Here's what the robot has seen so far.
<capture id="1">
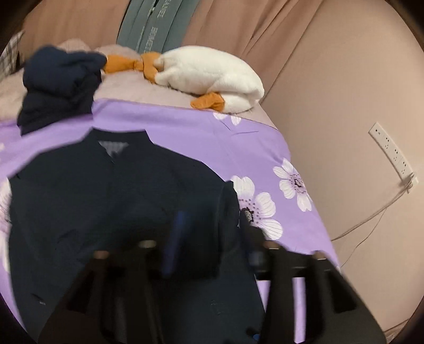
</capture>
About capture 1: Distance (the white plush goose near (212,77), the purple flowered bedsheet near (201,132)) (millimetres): 228
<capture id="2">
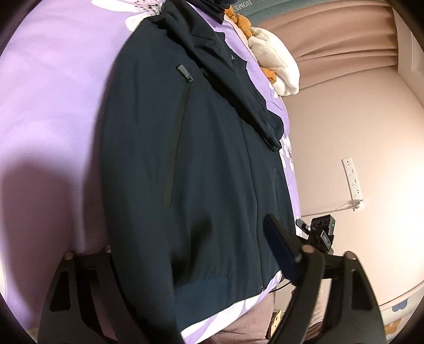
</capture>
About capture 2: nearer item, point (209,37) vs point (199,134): point (199,134)
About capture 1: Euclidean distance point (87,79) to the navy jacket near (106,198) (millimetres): 392
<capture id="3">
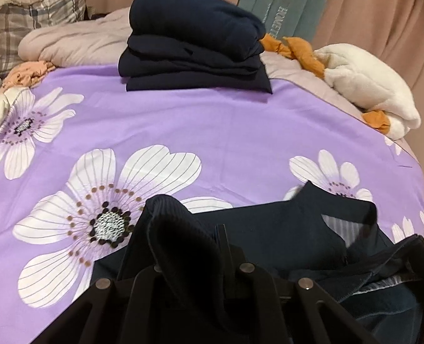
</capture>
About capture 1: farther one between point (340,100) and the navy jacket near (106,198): point (340,100)
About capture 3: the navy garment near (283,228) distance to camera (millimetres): 197
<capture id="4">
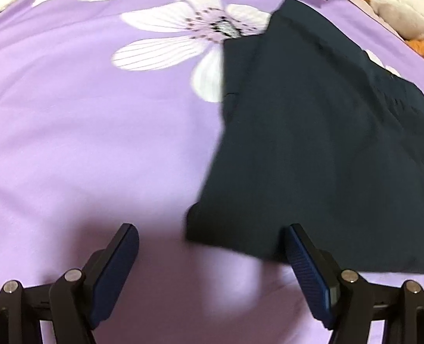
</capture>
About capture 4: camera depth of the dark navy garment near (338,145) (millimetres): 166
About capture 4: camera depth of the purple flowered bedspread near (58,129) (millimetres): 136
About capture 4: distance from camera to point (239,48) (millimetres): 215
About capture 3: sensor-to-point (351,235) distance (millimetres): 215
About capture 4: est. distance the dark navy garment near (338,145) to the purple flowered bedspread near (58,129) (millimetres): 205
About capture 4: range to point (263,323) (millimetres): 110
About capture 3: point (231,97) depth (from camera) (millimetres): 360
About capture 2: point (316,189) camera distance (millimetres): 1066
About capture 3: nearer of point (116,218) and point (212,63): point (116,218)
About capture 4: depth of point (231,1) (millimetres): 309
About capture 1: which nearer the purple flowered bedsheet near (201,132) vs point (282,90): purple flowered bedsheet near (201,132)
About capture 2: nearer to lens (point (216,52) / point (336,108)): point (216,52)
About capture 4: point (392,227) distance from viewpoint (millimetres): 143
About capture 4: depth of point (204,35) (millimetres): 229
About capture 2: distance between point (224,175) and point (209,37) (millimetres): 270
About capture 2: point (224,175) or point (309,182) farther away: point (309,182)
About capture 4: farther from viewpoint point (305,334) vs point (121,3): point (121,3)
